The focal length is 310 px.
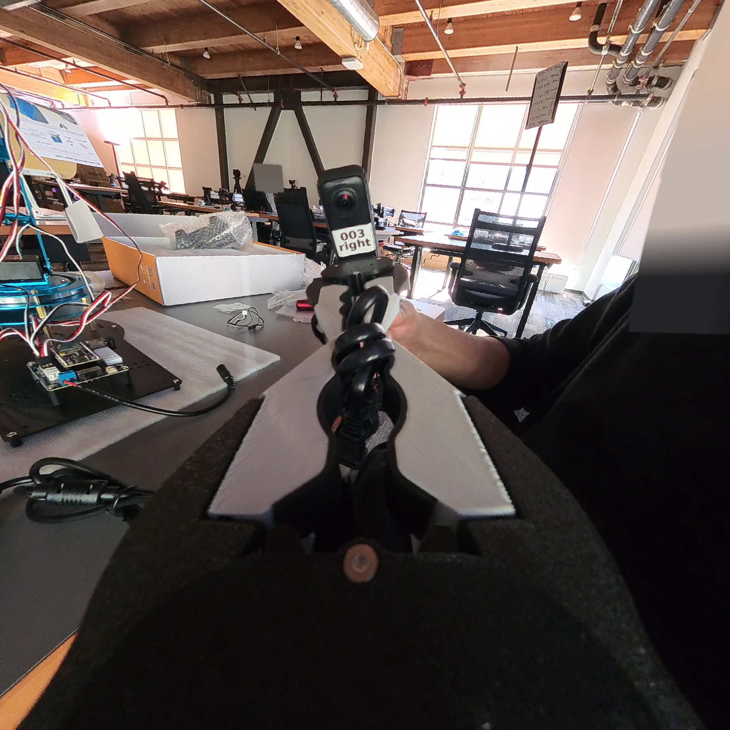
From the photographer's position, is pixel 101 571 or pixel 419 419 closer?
pixel 419 419

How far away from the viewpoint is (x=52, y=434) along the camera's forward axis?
253 mm

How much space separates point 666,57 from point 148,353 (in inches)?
272.69

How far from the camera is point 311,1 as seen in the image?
129.88 inches

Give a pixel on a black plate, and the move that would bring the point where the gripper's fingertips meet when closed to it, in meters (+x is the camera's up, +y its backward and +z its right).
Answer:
(152, 370), offset (-0.021, -0.189, -0.237)

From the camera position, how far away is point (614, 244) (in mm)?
4629

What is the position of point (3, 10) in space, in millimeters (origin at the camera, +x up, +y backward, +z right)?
(4814, -4158, -4912)

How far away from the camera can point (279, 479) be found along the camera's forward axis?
70 mm

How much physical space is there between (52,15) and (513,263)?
24.610 ft

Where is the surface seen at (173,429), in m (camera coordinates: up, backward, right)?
(-0.059, -0.279, -0.175)

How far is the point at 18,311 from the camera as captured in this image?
0.324 metres

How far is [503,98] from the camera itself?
4960 mm

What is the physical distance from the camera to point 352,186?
0.267 m

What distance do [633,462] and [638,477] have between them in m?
0.010

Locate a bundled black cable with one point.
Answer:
(357, 418)

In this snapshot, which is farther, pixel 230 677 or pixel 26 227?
pixel 26 227

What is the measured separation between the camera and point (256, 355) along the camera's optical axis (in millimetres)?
422

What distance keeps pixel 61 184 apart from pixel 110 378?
1.503 m

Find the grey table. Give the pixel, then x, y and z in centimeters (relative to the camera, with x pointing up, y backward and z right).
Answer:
(253, 335), at (4.7, -49.0, -17.9)

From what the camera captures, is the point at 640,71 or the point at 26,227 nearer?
the point at 26,227
